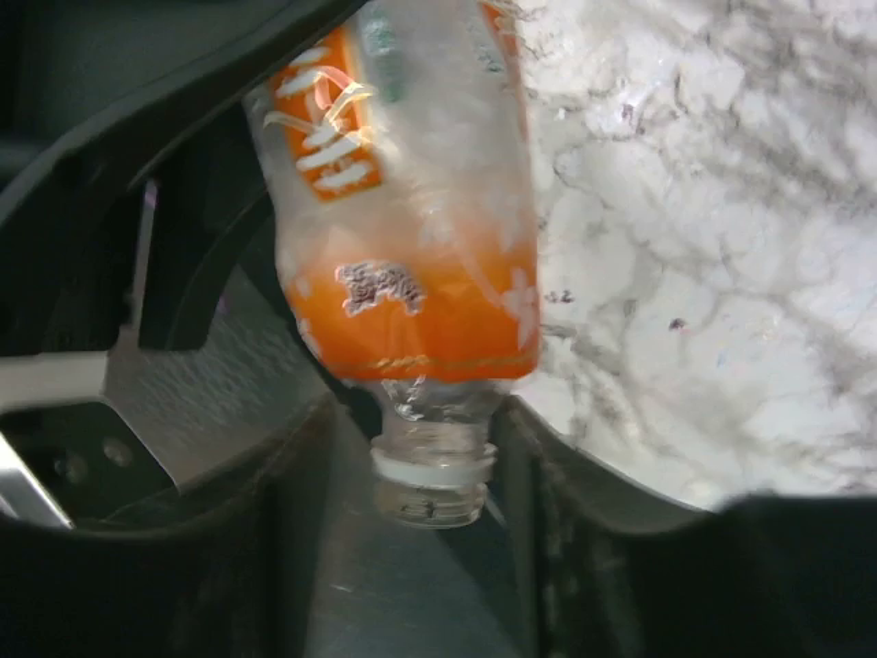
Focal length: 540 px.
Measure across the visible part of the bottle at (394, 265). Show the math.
Real span ~ 6.1 cm
Edges: (280, 279), (535, 249)
Apparent span = sqrt((535 - 280)**2 + (279 - 249)**2) = 257 px
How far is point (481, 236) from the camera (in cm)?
11.0
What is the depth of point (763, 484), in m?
0.363
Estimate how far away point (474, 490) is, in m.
0.128
